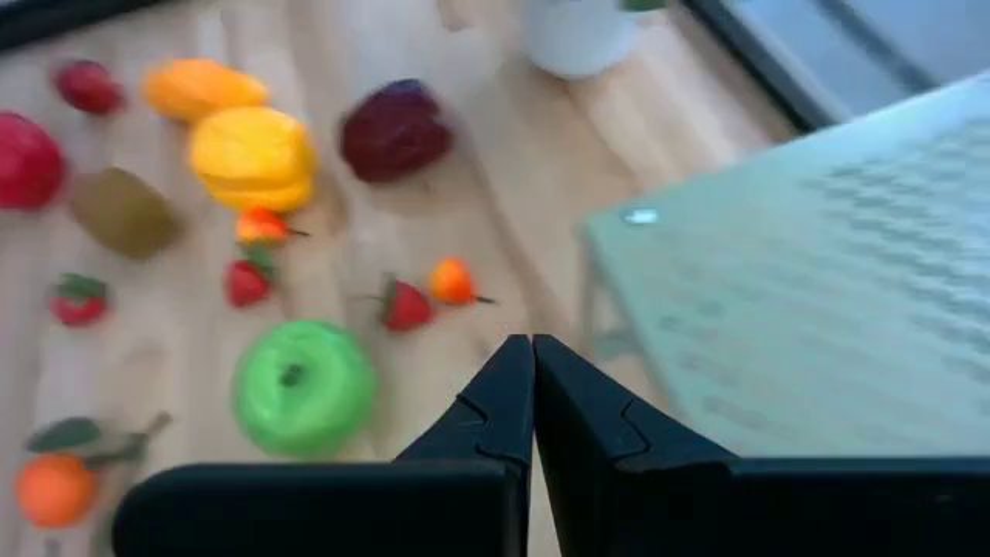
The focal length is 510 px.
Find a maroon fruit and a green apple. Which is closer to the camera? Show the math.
Maroon fruit: pixel (396, 136), depth ≈ 35.4 cm
Green apple: pixel (303, 379), depth ≈ 26.6 cm
Compare the depths: 26.6 < 35.4
Closer: green apple
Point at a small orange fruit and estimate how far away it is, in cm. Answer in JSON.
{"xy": [56, 481], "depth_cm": 28.6}
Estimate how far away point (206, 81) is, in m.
0.420
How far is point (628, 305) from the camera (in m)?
0.189
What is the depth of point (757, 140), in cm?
38.1
